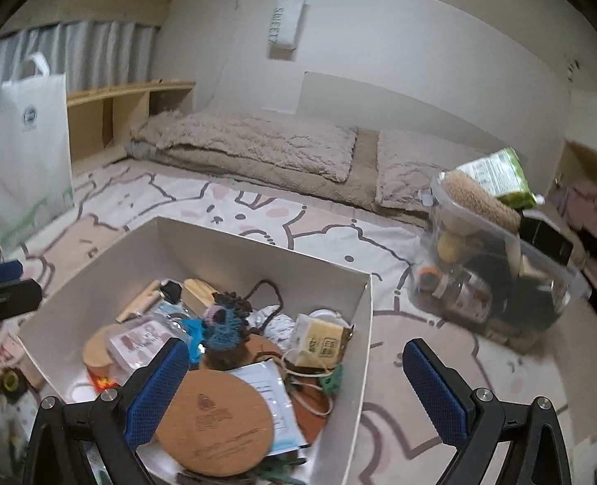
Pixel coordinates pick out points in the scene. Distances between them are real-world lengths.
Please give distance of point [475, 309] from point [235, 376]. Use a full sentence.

Point [235, 376] lies at a distance from point [475, 309] of about 40.4 cm.

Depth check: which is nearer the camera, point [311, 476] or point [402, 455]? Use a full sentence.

Between point [311, 476] and point [402, 455], the lens is nearest to point [311, 476].

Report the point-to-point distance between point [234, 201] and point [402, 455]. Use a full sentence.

A straight line from point [234, 201] to point [402, 455] would be 61.7 cm long.

